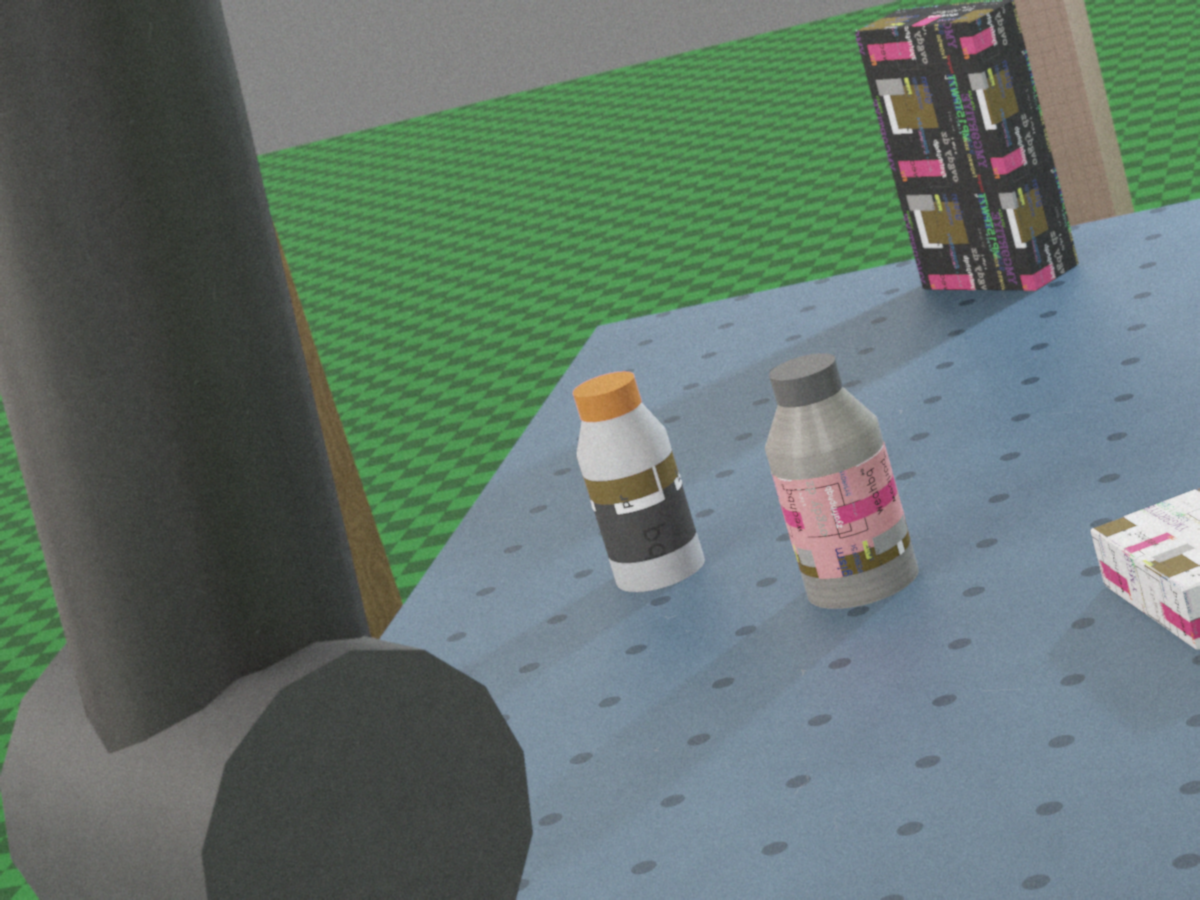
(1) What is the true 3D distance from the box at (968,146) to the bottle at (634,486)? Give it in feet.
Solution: About 1.2 feet apart.
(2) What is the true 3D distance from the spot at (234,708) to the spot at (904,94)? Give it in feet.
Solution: About 3.1 feet apart.
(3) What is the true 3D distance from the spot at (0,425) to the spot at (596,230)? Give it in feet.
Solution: About 3.4 feet apart.
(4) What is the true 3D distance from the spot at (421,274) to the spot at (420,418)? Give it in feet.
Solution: About 2.8 feet apart.
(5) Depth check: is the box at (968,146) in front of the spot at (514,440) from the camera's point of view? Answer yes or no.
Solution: yes
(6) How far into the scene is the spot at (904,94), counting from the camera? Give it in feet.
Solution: Roughly 5.3 feet.
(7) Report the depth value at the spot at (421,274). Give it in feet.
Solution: Estimated at 15.7 feet.
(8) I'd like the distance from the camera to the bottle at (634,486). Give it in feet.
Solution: It's 4.3 feet away.
